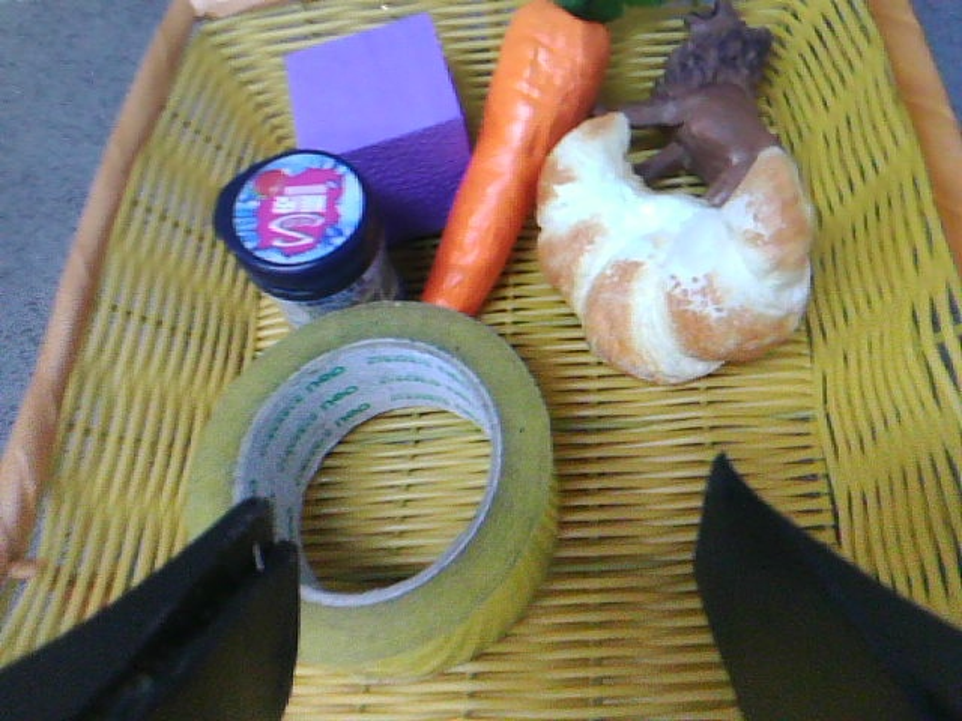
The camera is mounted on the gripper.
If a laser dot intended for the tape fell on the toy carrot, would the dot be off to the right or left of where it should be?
Right
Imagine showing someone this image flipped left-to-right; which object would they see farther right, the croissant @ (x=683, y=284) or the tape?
The tape
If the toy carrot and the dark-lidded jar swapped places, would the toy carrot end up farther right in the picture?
No
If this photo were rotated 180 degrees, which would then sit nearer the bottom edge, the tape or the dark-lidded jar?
The dark-lidded jar
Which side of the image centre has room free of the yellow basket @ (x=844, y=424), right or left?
Left
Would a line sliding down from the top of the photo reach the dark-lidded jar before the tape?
Yes
